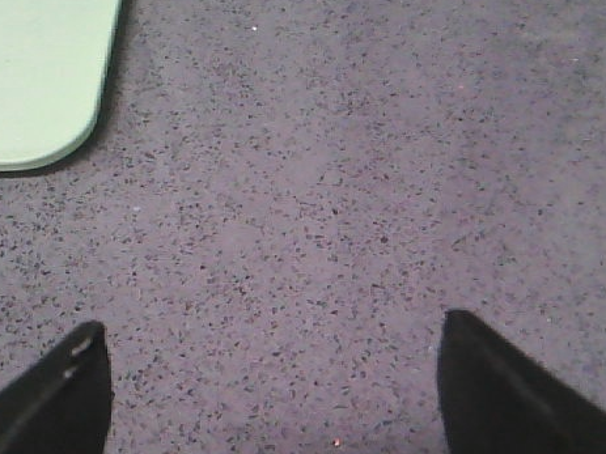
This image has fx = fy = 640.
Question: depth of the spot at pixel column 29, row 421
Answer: around 80 mm

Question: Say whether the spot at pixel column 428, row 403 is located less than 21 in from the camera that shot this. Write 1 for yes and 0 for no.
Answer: 1

